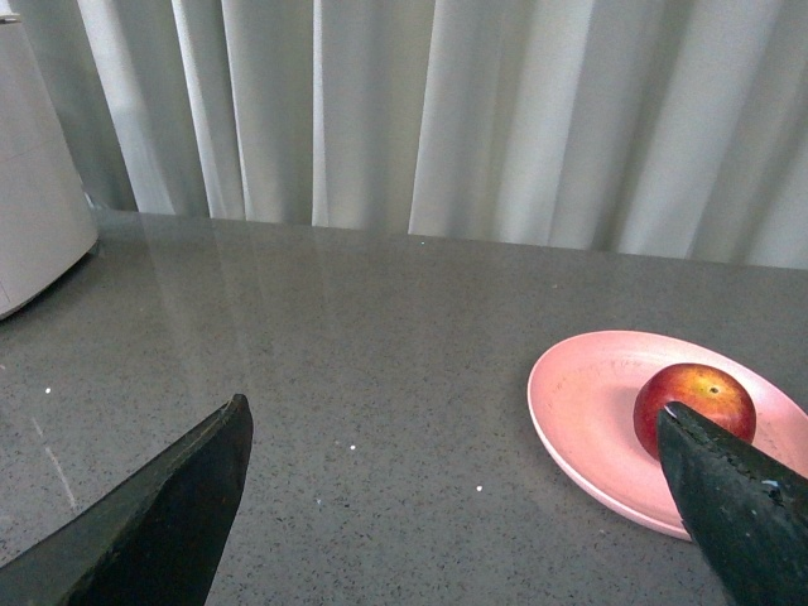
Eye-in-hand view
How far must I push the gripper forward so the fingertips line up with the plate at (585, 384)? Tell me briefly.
Roughly 0.295 m ahead of the tips.

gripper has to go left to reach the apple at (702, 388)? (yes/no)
no

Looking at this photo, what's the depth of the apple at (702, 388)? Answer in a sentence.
Its depth is about 0.363 m.

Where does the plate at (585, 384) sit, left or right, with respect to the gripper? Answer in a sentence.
For the plate at (585, 384), it's right.

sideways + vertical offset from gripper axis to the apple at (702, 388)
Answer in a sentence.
In the gripper's own frame, pointing the fingers straight at the apple at (702, 388) calls for a shift of 0.209 m right and 0.161 m down.

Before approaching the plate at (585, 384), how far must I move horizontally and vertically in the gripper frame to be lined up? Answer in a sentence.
The gripper should go 0.162 m right and 0.226 m down.

